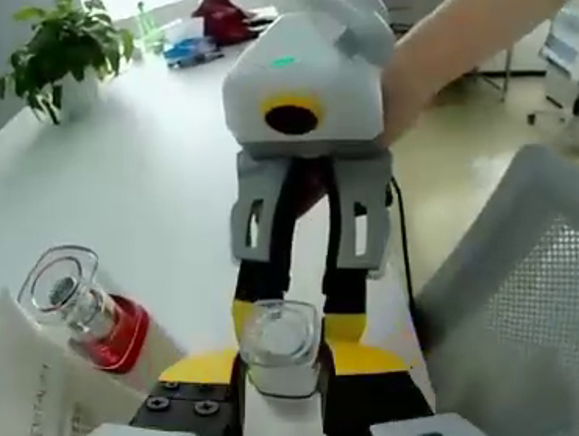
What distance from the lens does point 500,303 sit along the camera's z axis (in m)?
0.19

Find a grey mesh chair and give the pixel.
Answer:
(575, 319)

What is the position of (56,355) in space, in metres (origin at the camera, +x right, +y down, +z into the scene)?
(-0.082, 0.051, 0.090)

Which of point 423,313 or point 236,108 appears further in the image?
point 423,313

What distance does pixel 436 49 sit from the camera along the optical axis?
20.4cm

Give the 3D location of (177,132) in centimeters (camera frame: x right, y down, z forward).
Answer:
(-19.8, -15.0, 54.6)

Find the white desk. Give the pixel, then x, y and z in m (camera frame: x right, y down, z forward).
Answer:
(134, 178), at (-0.232, -0.057, 0.458)

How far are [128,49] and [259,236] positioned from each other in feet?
2.99

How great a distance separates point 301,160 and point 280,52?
0.07m

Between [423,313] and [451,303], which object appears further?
[423,313]

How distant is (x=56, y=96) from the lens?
0.64 metres

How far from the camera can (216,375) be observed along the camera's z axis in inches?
3.58

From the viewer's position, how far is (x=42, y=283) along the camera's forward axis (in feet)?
0.35

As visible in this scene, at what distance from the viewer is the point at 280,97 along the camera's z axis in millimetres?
127

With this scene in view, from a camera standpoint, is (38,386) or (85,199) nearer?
(38,386)

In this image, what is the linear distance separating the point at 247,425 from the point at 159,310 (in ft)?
0.46

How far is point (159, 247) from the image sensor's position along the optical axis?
349mm

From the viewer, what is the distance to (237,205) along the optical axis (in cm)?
18.4

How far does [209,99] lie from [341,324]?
59.0 centimetres
